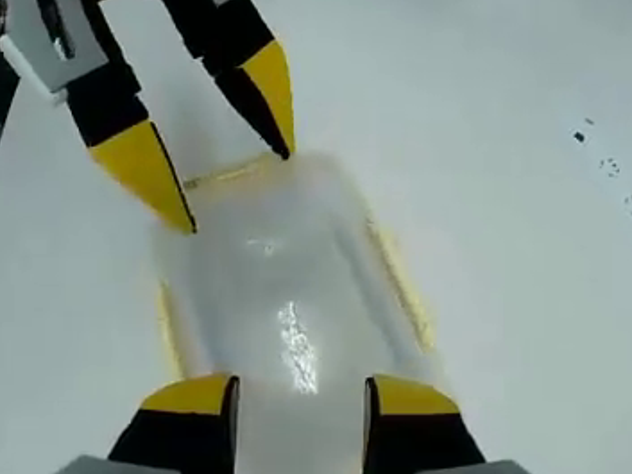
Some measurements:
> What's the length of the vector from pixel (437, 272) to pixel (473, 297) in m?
about 0.030 m
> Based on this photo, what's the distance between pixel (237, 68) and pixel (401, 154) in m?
about 0.179 m
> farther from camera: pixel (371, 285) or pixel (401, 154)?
pixel (401, 154)
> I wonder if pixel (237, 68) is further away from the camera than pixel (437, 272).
no
